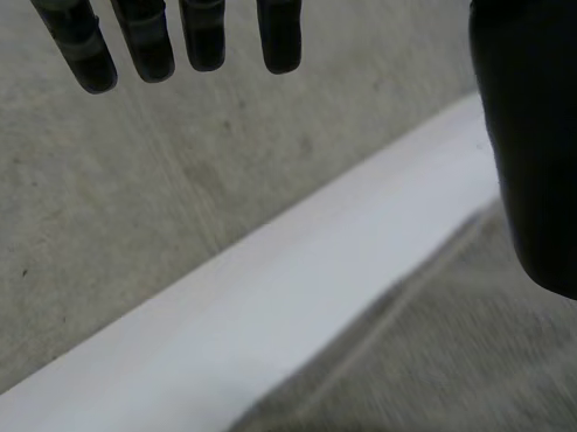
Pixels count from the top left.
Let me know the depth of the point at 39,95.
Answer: around 0.512 meters
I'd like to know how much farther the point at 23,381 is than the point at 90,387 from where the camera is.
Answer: around 0.091 meters
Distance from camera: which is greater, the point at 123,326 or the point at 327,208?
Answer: the point at 327,208
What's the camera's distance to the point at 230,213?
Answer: around 0.642 meters
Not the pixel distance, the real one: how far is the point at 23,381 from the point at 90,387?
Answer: around 0.145 meters
